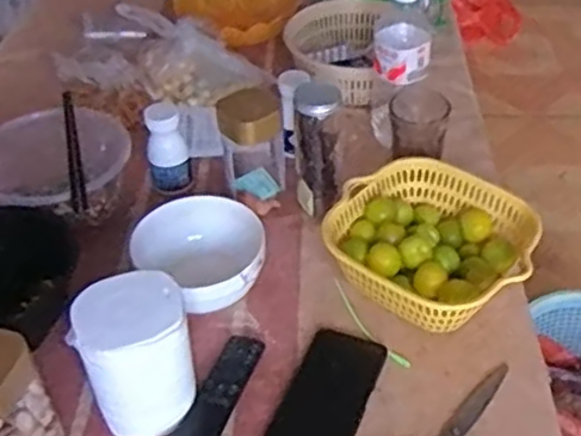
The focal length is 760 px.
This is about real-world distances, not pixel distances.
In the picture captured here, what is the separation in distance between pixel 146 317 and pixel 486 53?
1.496 m

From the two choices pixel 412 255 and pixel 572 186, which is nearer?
pixel 412 255

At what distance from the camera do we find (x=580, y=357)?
1.115 meters

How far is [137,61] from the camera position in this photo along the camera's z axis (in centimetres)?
113.6

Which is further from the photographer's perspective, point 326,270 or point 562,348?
point 562,348

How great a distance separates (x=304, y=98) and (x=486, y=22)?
130.8cm

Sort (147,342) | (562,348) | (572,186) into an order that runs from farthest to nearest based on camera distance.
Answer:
(572,186), (562,348), (147,342)

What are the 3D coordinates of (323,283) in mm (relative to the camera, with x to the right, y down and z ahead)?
(38, 71, 824)

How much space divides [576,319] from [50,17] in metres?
1.024

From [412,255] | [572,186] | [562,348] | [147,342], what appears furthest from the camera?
[572,186]

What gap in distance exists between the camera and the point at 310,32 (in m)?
1.127

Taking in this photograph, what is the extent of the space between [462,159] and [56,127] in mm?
490

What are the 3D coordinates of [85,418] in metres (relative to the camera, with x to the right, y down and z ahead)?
(-0.184, 0.182, 0.709)

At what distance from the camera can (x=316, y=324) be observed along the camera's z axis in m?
0.774

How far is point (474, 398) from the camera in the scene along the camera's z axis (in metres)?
0.699

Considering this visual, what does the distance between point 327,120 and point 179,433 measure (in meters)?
0.363

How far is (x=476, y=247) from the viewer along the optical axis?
810 millimetres

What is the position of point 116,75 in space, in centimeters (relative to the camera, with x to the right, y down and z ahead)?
(-22.8, -18.9, 102.7)

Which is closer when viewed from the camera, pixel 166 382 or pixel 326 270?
pixel 166 382

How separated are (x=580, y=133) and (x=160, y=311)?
1.309 m

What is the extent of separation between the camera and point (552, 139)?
1663mm

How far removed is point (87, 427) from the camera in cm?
70.6

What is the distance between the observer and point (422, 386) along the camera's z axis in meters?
0.719
